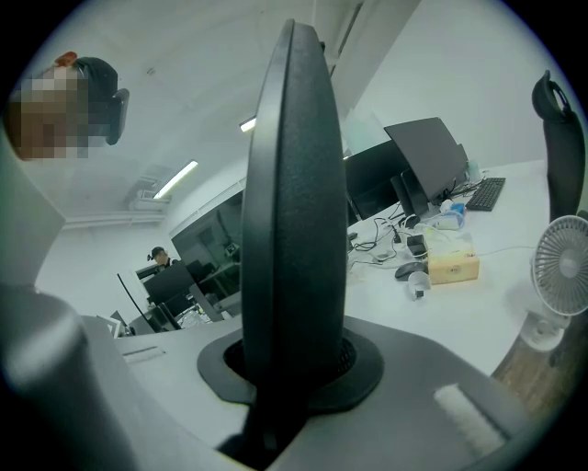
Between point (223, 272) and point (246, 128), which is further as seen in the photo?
point (246, 128)

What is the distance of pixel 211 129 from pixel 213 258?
10.530ft

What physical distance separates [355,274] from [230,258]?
18.50 inches

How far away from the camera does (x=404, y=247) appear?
41.9cm

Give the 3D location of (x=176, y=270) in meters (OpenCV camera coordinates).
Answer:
(-0.928, 0.265, 0.892)

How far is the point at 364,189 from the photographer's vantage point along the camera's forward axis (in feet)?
2.461

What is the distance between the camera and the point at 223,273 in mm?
481

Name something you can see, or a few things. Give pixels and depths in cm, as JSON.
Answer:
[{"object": "board", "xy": [295, 230], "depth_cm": 5.0}]

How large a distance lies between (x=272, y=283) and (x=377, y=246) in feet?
2.267

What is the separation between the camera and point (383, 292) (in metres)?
0.337

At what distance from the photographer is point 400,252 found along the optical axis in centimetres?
42.1

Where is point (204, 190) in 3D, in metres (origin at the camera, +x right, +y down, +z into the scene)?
(-2.042, -1.060, 2.757)

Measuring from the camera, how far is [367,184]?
0.743m

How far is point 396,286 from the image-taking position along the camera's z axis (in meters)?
0.326

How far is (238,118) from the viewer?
2.296 metres

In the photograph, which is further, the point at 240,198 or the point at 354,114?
the point at 354,114

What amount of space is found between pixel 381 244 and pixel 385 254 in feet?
0.363

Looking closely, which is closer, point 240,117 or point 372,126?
point 372,126
